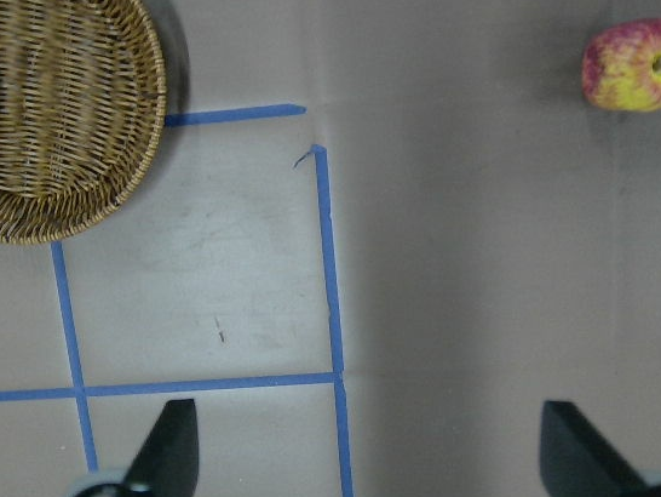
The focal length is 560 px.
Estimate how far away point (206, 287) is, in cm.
48.4
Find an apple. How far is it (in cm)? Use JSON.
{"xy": [637, 62], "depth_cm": 37.7}
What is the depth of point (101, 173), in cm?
46.3
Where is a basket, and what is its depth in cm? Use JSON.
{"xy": [53, 28], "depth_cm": 44.7}
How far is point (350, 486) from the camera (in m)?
0.508
